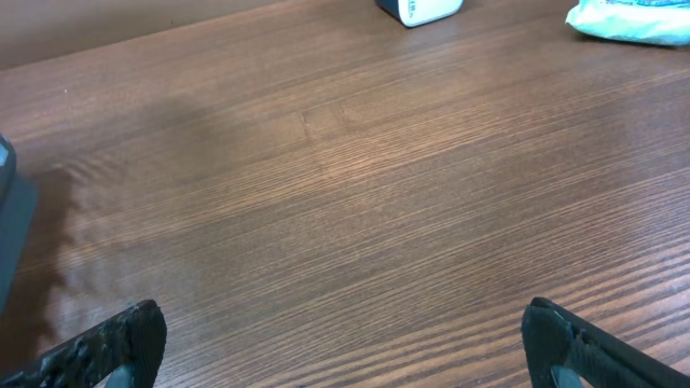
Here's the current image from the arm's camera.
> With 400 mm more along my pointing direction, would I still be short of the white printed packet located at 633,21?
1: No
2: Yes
1
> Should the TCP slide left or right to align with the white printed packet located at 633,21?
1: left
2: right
2
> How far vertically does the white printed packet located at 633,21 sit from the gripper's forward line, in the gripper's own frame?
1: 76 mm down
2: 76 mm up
2
